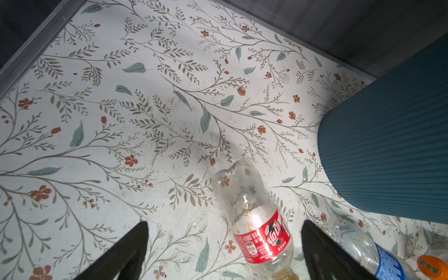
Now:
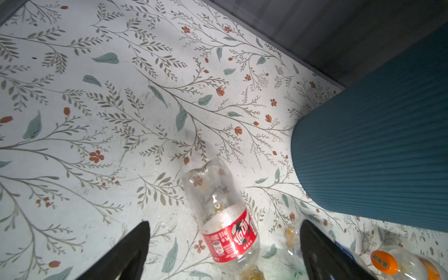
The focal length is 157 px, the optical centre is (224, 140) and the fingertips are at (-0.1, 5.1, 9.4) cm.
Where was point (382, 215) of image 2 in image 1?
[427, 215]
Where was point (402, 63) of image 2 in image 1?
out of view
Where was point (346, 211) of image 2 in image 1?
[384, 211]
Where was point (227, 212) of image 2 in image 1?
[256, 212]
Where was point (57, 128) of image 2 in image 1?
[96, 135]
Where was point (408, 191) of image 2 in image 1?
out of view
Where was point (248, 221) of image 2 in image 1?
[280, 222]
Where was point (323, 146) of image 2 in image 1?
[357, 141]
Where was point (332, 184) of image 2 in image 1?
[369, 182]
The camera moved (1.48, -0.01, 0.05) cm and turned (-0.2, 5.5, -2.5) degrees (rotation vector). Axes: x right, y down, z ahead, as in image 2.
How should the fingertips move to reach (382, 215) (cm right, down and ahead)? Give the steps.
In image 1: (427, 215)
Lens distortion: small
Corrected for the turn = (427, 215) rotated by (0.2, -5.5, 2.5) degrees = (388, 214)
Disparity in x = 388 - 382 = 6 px, too small to triangulate
Depth ≈ 21.0 cm
Right of the camera ≈ 21.2 cm
Down from the camera ≈ 9.4 cm
From the fingertips = (right, down, depth) - fingertips = (21.2, 9.4, 21.0) - (-0.1, 5.1, 9.4) = (21.3, 4.3, 11.6) cm
Would the fingertips close on that exact spot? no
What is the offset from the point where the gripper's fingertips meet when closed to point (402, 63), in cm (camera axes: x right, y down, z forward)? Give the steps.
In image 1: out of view, so can't triangulate
Depth ≈ 17.3 cm
Right of the camera ≈ 19.7 cm
Down from the camera ≈ -8.0 cm
From the fingertips = (right, down, depth) - fingertips = (19.7, -8.0, 17.3) - (-0.1, 5.1, 9.4) = (19.8, -13.1, 7.9) cm
Would the fingertips close on that exact spot? no
